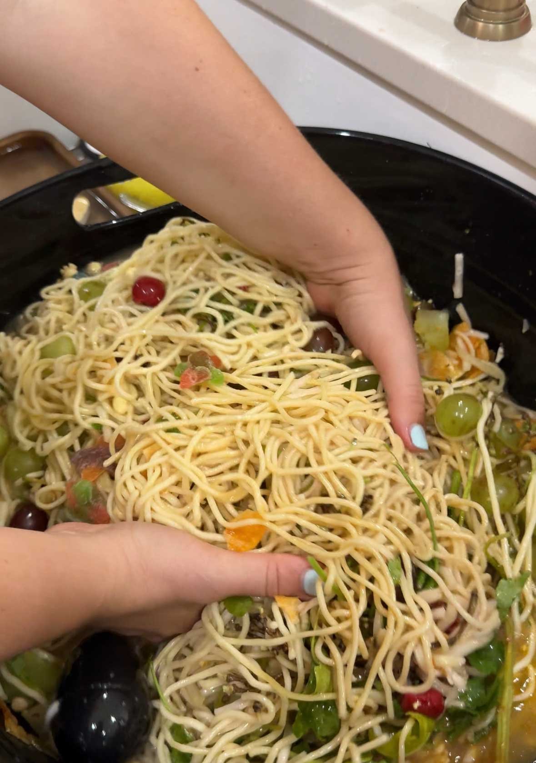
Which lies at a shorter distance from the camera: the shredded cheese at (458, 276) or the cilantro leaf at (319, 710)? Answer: The cilantro leaf
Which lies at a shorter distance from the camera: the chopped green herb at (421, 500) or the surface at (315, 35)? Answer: The chopped green herb at (421, 500)
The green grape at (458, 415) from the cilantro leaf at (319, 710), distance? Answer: Approx. 6.5 inches
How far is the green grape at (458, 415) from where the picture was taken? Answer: Approx. 18.8 inches
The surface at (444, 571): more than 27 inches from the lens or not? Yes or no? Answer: No
